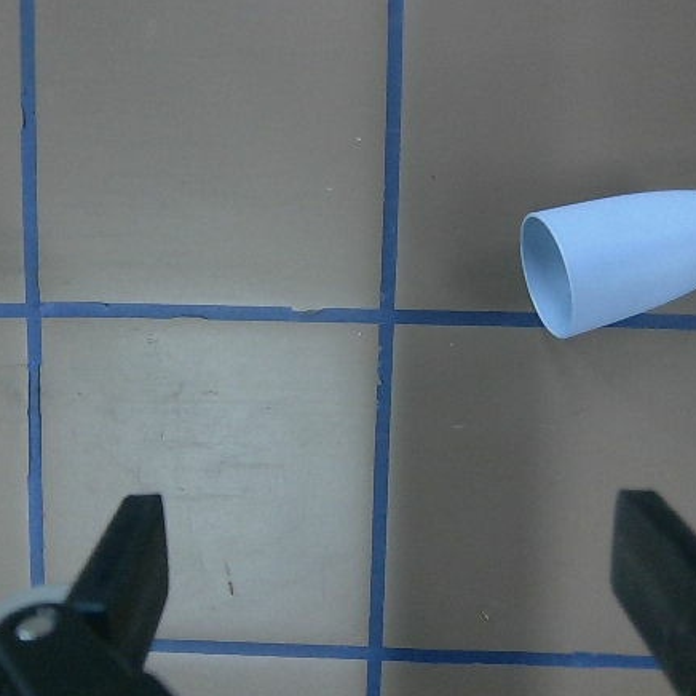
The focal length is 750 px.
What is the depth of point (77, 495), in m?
0.520
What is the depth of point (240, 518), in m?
0.517
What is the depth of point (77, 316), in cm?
50.5
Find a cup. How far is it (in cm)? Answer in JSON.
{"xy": [604, 261], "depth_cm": 41.4}
